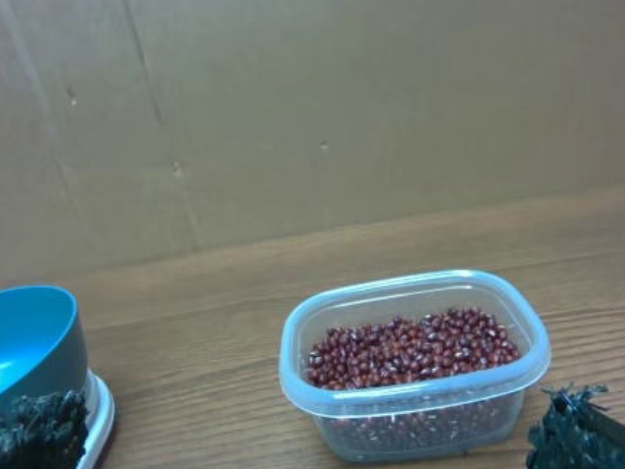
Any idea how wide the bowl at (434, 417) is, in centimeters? Side to side, the width of the bowl at (434, 417) is about 15.2 cm.
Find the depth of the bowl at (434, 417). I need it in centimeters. The bowl at (434, 417) has a depth from the camera of 26.3 cm.
